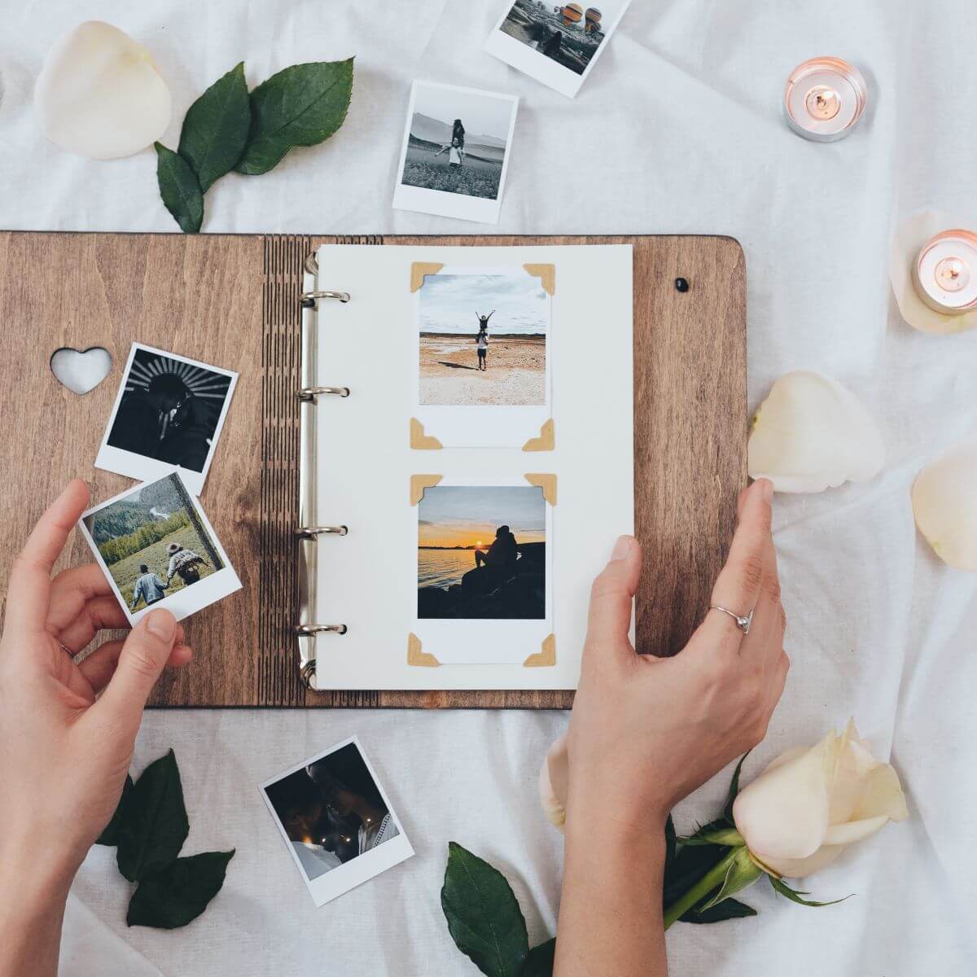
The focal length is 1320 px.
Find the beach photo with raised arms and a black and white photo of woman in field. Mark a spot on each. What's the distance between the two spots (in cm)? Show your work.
Beach photo with raised arms: pixel (483, 339), depth ≈ 61.5 cm
Black and white photo of woman in field: pixel (456, 142), depth ≈ 64.7 cm
Offset across the image ≈ 10.1 cm
Depth offset = 64.7 - 61.5 = 3.2 cm
Distance = sqrt(offset across the image^2 + depth offset^2) = sqrt(10.1^2 + 3.2^2) = 10.6 cm
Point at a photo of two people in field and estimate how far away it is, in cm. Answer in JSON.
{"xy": [153, 542], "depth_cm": 59.6}
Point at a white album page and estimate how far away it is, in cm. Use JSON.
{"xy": [470, 460], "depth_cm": 61.3}
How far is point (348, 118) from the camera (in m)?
0.65
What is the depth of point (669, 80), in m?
0.65
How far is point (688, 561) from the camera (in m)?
0.62
